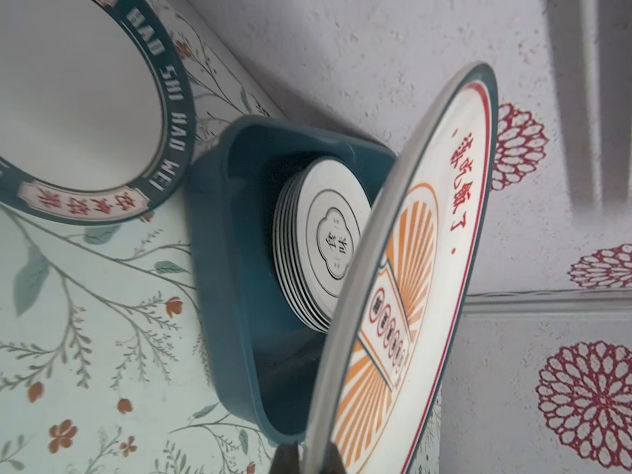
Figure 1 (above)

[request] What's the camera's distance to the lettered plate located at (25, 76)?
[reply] Approx. 9.0 inches.
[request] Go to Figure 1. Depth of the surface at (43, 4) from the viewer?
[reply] Approx. 9.4 inches.
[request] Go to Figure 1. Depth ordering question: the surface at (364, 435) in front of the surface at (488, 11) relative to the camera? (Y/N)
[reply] Y.
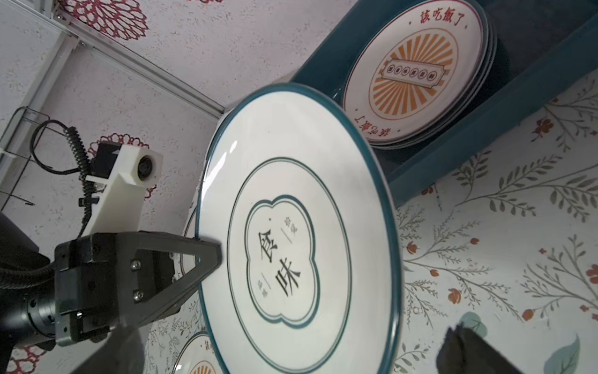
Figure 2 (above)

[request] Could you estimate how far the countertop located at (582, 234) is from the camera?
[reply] Approx. 8.9 inches.
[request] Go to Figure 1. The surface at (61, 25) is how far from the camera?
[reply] Approx. 9.8 inches.
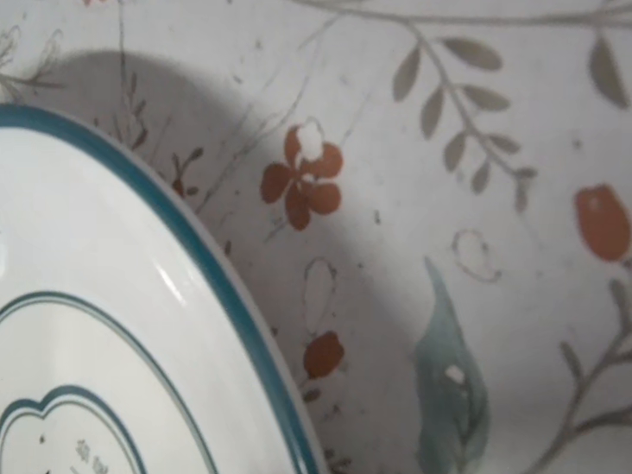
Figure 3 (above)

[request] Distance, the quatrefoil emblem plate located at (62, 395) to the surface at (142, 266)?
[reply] Approx. 2.0 inches.
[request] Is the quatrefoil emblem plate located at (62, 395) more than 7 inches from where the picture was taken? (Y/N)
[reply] N.
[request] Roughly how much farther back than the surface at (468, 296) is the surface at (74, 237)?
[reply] Approx. 1.5 inches.
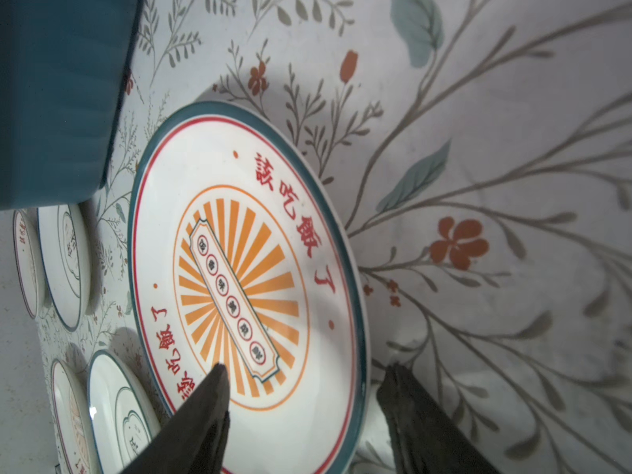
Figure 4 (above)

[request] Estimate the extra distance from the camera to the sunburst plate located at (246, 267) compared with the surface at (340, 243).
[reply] Approx. 1.7 inches.
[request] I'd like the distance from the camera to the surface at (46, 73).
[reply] Approx. 6.0 inches.
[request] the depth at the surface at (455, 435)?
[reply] Approx. 2.6 inches.
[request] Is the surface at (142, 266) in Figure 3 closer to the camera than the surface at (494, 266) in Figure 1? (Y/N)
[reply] Y.
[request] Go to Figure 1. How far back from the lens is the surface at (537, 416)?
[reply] Approx. 28.2 inches.
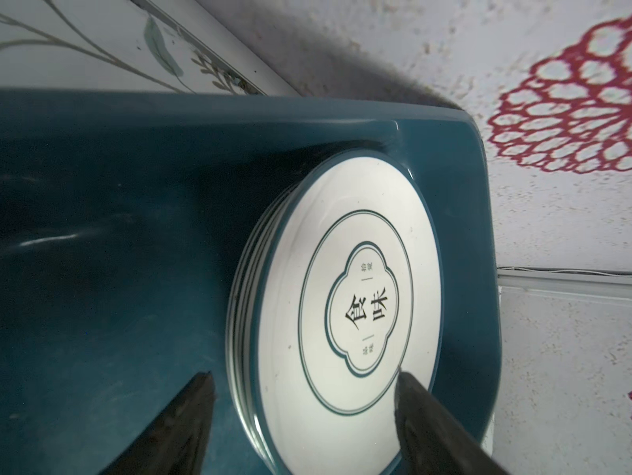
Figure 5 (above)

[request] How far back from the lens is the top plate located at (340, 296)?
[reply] Approx. 6.0 inches.
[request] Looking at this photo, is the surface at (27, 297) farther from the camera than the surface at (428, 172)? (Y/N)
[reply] N.
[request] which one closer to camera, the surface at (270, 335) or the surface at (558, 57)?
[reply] The surface at (270, 335).
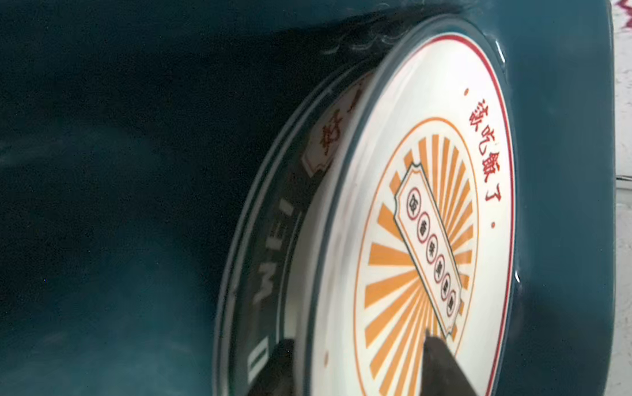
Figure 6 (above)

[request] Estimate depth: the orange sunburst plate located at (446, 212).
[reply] Approx. 6.3 inches.
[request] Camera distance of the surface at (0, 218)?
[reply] Approx. 3.6 inches.
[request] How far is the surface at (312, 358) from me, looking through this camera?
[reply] Approx. 3.3 inches.
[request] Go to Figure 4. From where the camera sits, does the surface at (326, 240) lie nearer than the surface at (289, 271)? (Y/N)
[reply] Y.
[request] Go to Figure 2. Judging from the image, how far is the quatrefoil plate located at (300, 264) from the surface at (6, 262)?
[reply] Approx. 9.0 inches.
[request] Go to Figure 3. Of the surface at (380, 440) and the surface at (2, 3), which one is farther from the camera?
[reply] The surface at (2, 3).
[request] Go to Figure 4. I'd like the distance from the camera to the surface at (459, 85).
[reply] Approx. 3.0 inches.
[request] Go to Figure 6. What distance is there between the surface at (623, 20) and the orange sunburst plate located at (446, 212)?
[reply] Approx. 7.1 inches.
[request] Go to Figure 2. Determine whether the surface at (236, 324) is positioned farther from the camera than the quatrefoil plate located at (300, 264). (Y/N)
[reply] Y.
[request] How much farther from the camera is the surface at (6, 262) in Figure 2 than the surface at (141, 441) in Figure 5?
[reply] 6.9 inches.
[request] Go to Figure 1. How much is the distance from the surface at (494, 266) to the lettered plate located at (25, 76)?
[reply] Approx. 29.8 inches.
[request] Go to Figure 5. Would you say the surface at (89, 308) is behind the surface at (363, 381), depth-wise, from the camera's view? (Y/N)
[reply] N.
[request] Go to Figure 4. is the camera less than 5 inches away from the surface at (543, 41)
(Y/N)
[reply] Y.
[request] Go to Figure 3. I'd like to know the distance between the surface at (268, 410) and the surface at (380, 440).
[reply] Approx. 0.9 inches.
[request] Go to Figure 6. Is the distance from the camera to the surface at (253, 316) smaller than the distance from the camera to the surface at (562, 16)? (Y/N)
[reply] Y.
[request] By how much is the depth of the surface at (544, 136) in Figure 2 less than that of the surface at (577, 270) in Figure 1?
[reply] 16.7 inches.
